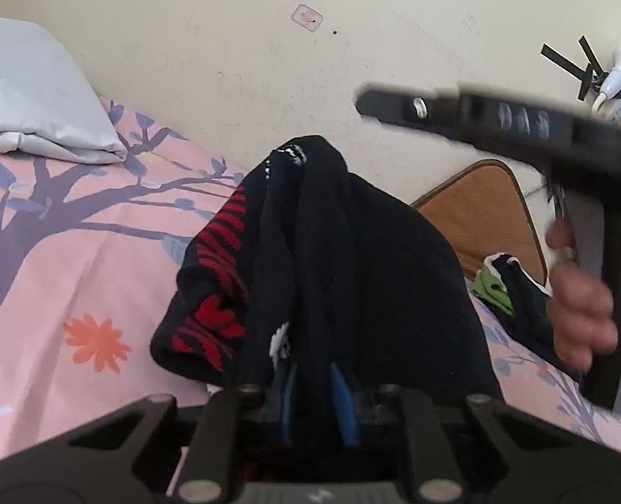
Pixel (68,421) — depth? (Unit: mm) ~119 millimeters
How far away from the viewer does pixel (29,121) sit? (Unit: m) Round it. ~0.25 meters
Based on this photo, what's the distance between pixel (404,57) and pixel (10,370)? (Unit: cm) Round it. ~51 centimeters
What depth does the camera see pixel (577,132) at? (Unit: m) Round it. ~0.11 meters
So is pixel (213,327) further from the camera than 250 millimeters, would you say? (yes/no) No
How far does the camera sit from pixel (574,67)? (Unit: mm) ~512 millimeters
